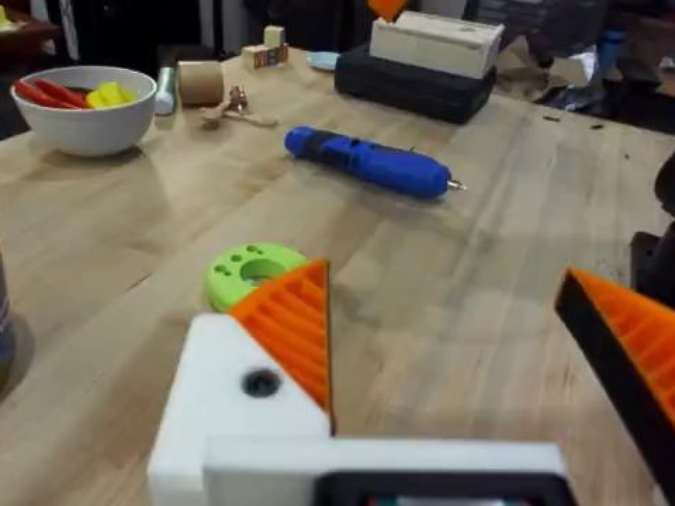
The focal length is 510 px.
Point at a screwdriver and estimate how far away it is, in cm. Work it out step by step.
Pixel: (363, 159)
Opposite edges: (364, 181), (376, 143)
Size in the image = sqrt((376 - 364)**2 + (181 - 143)**2) = 40 px
Physical size ~ 4.5 cm
Distance = focal length * physical size / size in the image = 510 * 4.5 / 40 = 57.4 cm
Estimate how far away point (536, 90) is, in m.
1.133
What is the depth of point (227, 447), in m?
0.105
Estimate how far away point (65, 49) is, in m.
2.271
